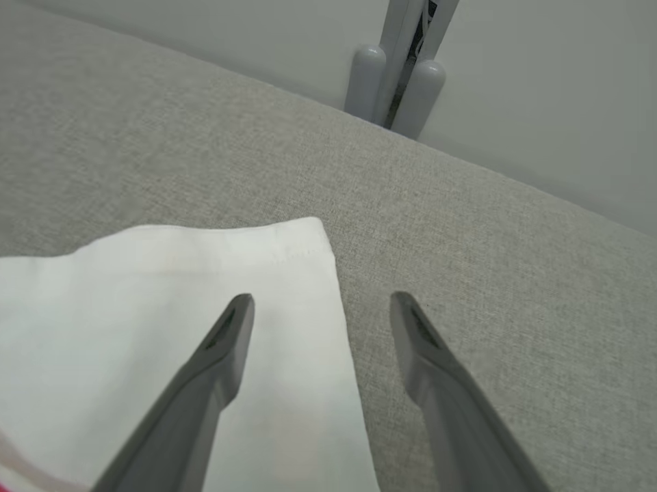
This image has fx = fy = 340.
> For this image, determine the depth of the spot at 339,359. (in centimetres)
12.6 cm.
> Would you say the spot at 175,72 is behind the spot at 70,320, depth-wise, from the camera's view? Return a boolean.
True
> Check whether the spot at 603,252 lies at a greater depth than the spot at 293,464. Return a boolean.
True
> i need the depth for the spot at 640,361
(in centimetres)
14.8 cm.
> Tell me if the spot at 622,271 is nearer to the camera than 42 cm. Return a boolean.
True
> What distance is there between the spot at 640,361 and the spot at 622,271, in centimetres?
5.0 cm.
